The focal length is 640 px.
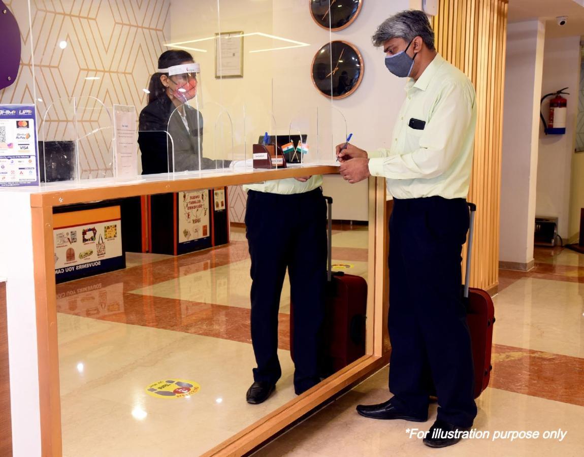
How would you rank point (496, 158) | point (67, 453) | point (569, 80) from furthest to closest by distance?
point (569, 80)
point (496, 158)
point (67, 453)

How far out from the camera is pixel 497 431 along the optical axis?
9.25 feet

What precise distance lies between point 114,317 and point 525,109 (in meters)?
4.28

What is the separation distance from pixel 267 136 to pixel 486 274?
315cm

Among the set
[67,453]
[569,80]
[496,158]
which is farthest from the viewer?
[569,80]

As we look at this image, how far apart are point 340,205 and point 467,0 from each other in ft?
7.16

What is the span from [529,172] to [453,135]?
13.1 ft

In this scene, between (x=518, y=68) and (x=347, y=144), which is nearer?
(x=347, y=144)

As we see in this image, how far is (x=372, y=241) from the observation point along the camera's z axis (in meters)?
3.37

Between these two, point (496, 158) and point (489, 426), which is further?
point (496, 158)

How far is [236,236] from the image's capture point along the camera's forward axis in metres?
3.81

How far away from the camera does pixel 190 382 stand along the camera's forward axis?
10.7ft

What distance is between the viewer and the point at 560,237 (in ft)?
26.5

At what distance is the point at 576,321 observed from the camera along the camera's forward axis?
4.56 metres

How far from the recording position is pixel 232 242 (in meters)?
4.33

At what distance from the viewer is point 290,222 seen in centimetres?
287

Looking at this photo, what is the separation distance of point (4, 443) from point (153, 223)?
4.58 m

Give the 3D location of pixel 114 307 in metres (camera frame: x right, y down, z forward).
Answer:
(-1.31, 0.58, 4.68)

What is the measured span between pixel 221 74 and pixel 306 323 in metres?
1.22

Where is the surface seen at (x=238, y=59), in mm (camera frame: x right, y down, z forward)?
(-244, -776, 2918)

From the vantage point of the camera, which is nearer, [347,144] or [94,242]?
[347,144]

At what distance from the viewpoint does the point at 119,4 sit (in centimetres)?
232

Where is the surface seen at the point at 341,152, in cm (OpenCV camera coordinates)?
(22, -35, 289)
